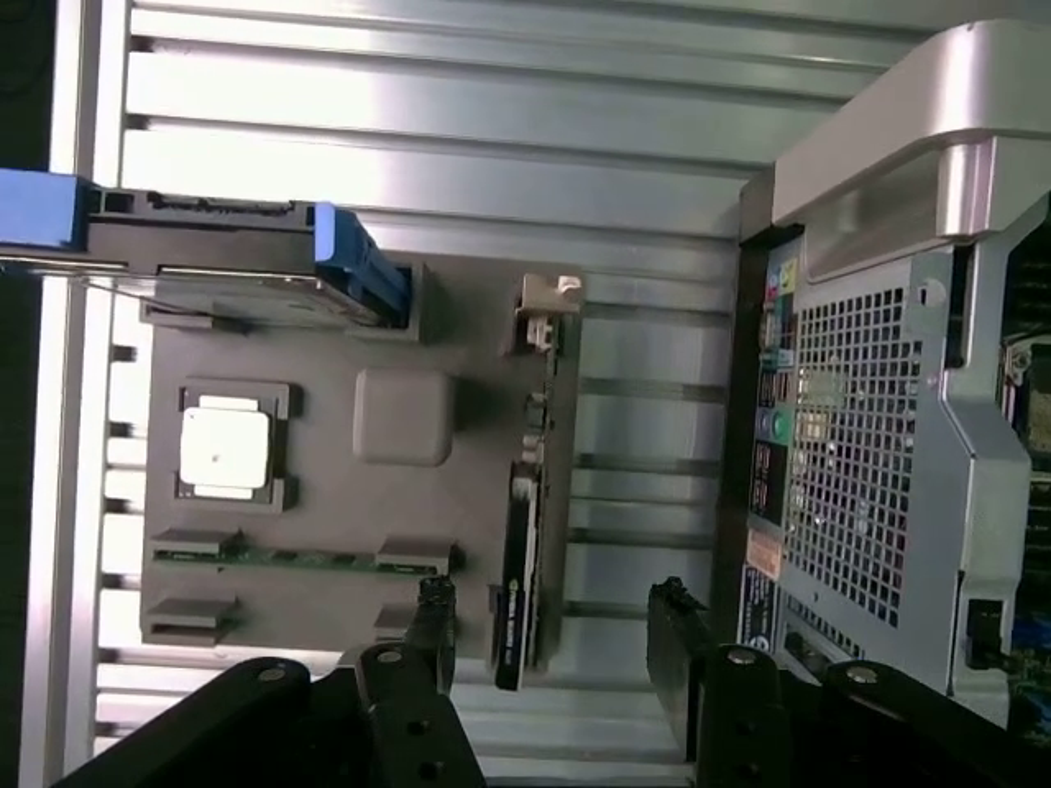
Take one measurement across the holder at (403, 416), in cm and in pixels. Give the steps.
Physical span ≈ 21.7 cm
Edge pixels: (147, 452), (569, 478)
Span in pixels = √((569 − 147)² + (478 − 452)²) = 423 px
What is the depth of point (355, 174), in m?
0.337
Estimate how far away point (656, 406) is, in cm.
34.5
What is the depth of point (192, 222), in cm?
18.2
